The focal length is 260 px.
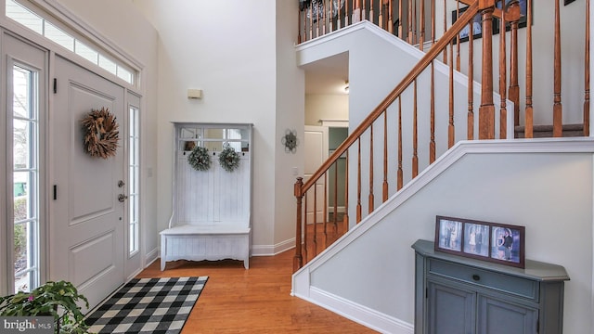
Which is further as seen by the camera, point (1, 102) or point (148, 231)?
point (148, 231)

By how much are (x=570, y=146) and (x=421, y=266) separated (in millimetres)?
998

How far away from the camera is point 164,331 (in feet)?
6.42

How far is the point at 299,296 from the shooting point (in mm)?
2447

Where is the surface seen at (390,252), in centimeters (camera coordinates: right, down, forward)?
(68, 63, 192)

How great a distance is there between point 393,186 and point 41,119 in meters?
2.97

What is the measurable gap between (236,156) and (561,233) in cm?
300

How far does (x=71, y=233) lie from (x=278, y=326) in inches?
69.4

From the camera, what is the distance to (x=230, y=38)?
350 cm

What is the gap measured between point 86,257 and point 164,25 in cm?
288

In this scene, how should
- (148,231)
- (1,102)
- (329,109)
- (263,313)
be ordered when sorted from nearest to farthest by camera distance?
1. (1,102)
2. (263,313)
3. (148,231)
4. (329,109)

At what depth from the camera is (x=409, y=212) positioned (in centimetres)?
182

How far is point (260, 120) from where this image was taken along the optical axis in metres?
3.53

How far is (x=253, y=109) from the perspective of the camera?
3.52 metres

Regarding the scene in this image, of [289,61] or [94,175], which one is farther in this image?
[289,61]

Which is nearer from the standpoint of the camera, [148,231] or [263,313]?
[263,313]

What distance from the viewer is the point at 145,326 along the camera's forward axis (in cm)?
203

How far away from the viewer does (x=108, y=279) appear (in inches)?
97.0

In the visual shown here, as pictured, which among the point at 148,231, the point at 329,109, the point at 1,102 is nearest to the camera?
the point at 1,102

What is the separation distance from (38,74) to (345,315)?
2838mm

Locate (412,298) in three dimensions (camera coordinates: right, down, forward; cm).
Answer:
(81, 93, 184)

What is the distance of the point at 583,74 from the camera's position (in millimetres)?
2299

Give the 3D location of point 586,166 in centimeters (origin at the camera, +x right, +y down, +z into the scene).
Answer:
(144, 0, 130)
